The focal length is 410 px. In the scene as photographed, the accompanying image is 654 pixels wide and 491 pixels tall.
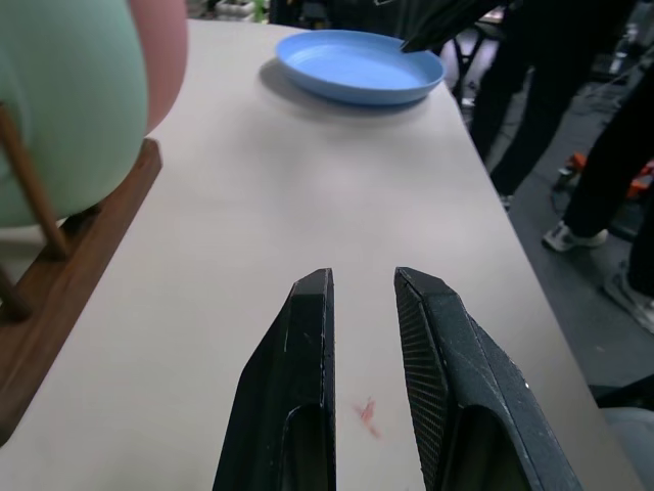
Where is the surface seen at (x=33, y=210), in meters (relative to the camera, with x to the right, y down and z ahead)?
(-0.120, -0.015, 0.163)

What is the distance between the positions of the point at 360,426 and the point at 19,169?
6.16 inches

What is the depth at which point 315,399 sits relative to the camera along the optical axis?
2.31 inches

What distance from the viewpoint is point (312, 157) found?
0.327 m

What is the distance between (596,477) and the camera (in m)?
0.165

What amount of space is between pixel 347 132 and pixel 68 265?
0.254 m

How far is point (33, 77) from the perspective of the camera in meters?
0.129

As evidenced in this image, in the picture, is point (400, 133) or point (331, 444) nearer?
point (331, 444)

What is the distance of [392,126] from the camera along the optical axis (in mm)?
384

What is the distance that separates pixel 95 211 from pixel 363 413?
172 mm

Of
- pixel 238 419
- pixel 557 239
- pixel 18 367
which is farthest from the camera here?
pixel 557 239

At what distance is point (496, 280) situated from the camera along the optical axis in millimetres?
248

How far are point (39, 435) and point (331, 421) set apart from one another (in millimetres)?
152

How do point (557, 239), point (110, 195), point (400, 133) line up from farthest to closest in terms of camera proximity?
point (557, 239), point (400, 133), point (110, 195)

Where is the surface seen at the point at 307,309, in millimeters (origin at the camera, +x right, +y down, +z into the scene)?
(-4, 11, 74)

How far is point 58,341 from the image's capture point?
17.8 cm

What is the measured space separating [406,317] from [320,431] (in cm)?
3.4

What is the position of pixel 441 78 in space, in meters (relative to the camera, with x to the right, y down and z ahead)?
(0.122, -0.179, 0.424)

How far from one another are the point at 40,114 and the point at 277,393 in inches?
5.39

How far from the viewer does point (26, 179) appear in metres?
0.149

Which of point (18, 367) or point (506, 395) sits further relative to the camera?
point (18, 367)

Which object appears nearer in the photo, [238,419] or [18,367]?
[238,419]

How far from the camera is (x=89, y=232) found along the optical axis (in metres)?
0.202
